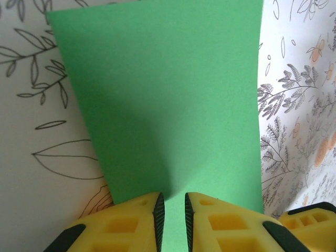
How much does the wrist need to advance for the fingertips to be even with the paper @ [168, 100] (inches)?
0.4 inches

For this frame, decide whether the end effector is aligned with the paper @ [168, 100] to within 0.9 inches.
no

